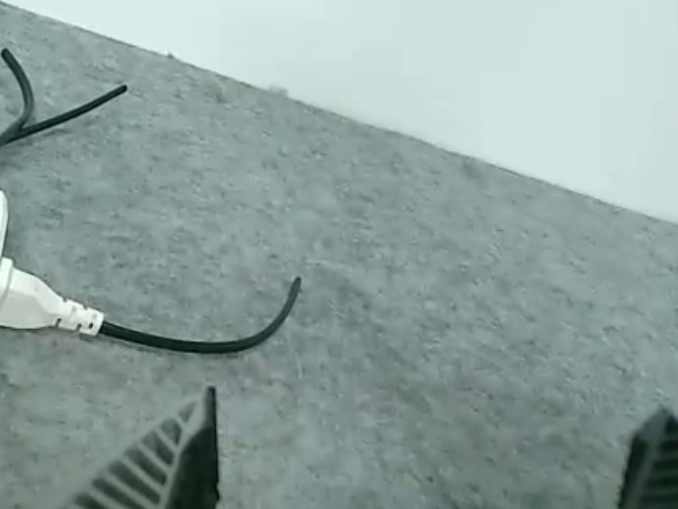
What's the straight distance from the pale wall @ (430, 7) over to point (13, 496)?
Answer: The real-world distance between the pale wall @ (430, 7) and point (13, 496) is approximately 0.354 metres.
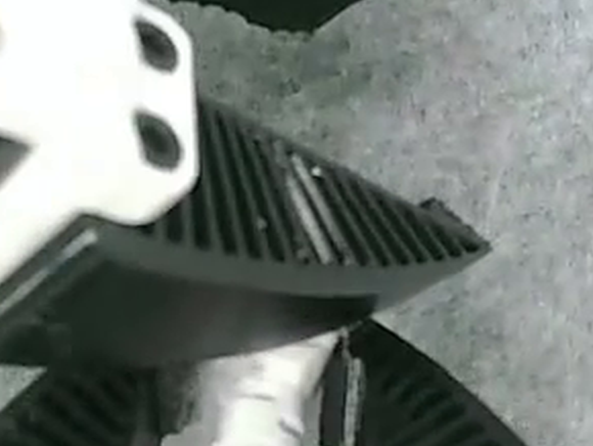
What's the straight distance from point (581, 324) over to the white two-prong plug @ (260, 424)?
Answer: The real-world distance between point (581, 324) and the white two-prong plug @ (260, 424) is approximately 0.169 metres.
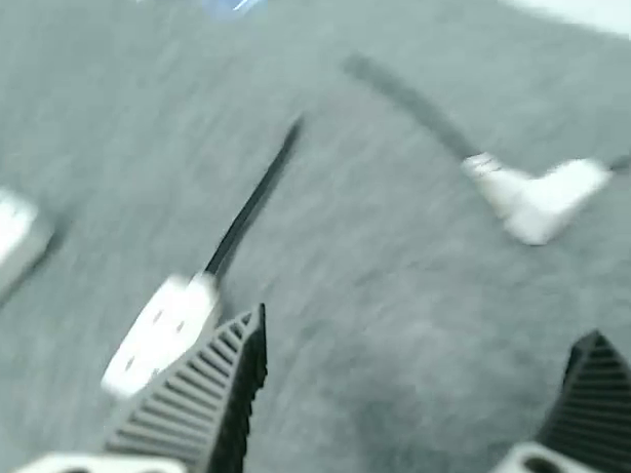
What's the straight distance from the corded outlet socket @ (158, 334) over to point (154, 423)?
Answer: The real-world distance between the corded outlet socket @ (158, 334) and point (154, 423) is approximately 0.111 metres.
